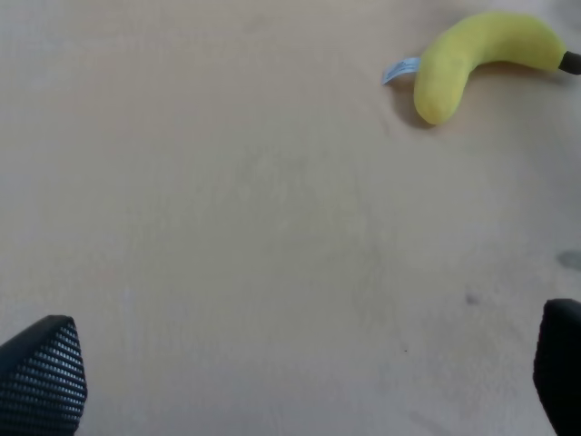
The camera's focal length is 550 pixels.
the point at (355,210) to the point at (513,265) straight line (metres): 0.126
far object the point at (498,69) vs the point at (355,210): point at (498,69)
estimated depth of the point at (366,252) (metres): 0.423
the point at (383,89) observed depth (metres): 0.524
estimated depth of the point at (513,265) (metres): 0.421
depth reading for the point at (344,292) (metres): 0.403
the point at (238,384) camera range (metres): 0.363
